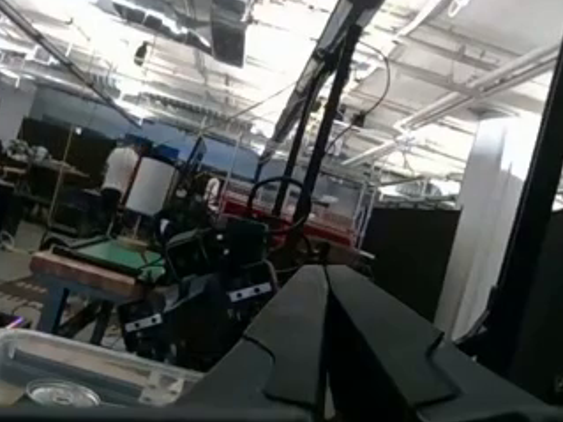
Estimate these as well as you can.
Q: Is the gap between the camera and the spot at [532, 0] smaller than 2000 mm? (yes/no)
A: No
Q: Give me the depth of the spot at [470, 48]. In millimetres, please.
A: 4710
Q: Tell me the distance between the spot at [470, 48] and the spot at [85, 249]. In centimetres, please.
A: 378.8
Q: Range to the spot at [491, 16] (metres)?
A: 4.200
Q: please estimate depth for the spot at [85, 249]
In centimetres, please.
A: 208.0
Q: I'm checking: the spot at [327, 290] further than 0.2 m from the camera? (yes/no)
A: No
